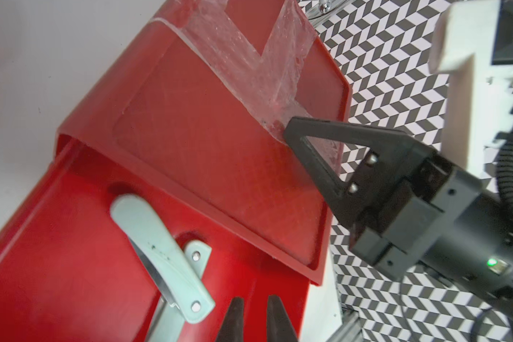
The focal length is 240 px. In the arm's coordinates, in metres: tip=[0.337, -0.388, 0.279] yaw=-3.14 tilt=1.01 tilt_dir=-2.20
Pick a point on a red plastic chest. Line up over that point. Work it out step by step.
Red plastic chest: pixel (214, 142)
Going straight down, the gripper lands at: (139, 271)
Error right in the picture ≈ 0.009 m
Error up in the picture ≈ 0.072 m
Picture right, in the arm's axes = (cos(yaw), sin(yaw)) = (cos(-3.14), sin(-3.14)) = (-1.000, -0.002)
Picture up, in the arm's axes = (-sin(yaw), cos(yaw)) = (0.002, -1.000)
Move = error right × picture right + error up × picture up = 0.009 × (-1.000, -0.002) + 0.072 × (0.002, -1.000) = (-0.009, -0.072) m
Goal = tip + move = (0.337, -0.388) + (-0.009, -0.072) = (0.328, -0.460) m
Distance to move = √((-0.009)² + (-0.072)²) = 0.073 m
Lined up before the move (within 0.02 m)? 0.073 ≥ 0.02, so no
